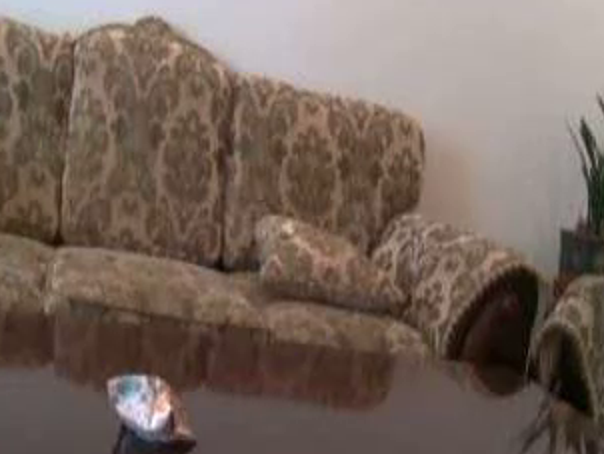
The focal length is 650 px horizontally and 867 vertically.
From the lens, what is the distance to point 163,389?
745mm

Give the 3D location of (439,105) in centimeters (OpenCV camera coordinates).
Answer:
(53.5, -35.7, 264.2)

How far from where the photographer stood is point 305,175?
85.71 inches

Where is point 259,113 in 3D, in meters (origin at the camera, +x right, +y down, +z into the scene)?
(-0.144, -0.276, 2.155)

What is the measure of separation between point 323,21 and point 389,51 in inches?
10.89

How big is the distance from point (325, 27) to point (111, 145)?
0.91 meters

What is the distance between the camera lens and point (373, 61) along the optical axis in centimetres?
255.0

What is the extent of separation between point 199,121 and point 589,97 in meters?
1.70

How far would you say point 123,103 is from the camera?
2014 mm

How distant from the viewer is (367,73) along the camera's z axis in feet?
8.35

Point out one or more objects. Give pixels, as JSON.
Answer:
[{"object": "wrapper", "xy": [151, 409]}]

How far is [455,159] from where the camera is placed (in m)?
2.68

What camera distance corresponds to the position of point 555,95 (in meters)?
2.79

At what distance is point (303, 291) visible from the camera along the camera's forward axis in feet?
5.72

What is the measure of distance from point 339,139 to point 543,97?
1.04 meters
